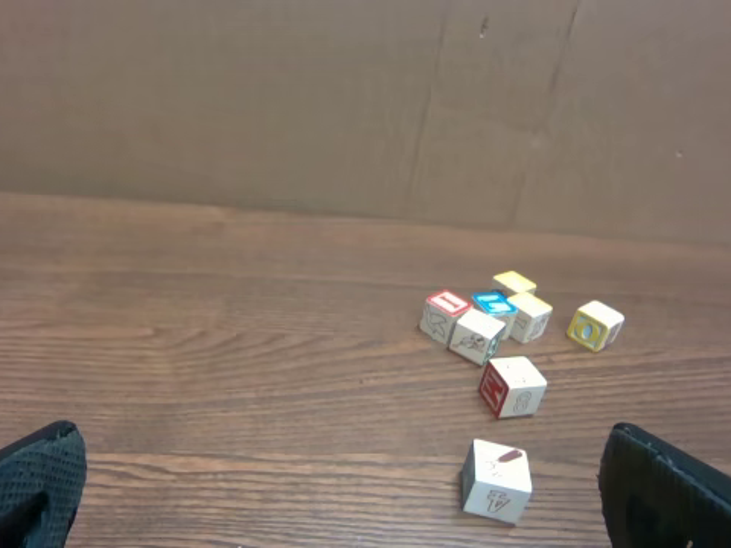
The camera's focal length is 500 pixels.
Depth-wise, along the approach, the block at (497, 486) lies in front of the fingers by 11.6 cm.
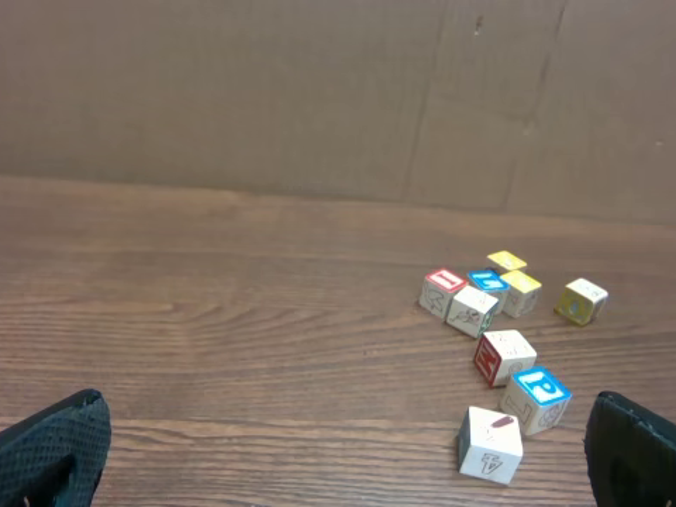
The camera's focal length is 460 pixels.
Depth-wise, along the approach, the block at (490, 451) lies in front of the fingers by 11.6 cm.
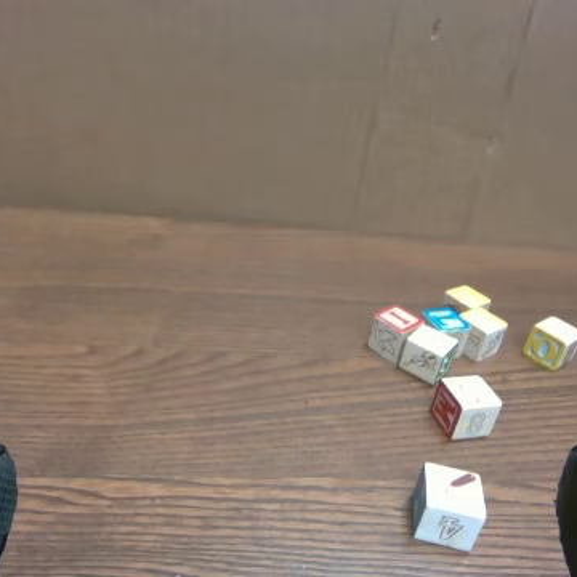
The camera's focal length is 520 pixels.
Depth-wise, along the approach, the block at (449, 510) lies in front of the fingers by 11.6 cm.
